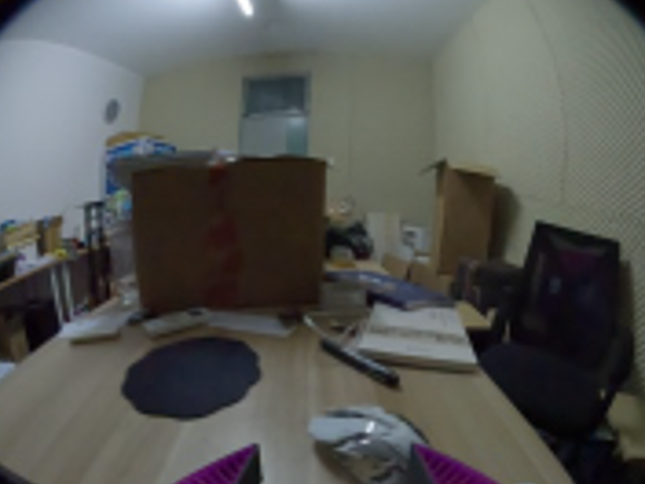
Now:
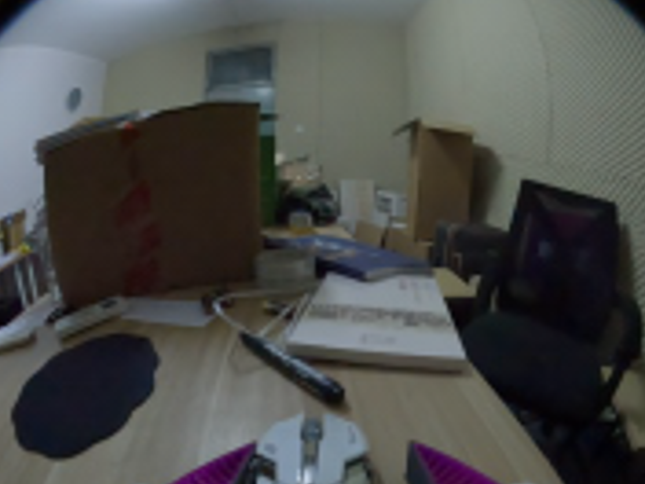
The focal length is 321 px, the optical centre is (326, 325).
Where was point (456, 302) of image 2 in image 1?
[475, 333]
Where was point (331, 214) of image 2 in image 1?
[367, 250]
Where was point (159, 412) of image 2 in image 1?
[271, 389]
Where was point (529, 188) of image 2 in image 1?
[542, 229]
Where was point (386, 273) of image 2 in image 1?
[420, 304]
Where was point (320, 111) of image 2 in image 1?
[351, 145]
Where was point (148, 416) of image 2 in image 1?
[263, 391]
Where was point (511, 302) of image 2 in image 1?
[522, 333]
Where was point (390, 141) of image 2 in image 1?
[416, 178]
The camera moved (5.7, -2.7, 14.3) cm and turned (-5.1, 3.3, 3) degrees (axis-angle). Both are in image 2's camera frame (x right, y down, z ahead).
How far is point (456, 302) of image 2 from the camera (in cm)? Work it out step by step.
In image 1: (475, 333)
Lens distortion: too large to triangulate
Estimated depth ≈ 125.7 cm
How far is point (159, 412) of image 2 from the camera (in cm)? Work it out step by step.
In image 1: (271, 389)
Lens distortion: too large to triangulate
Estimated depth ≈ 24.1 cm
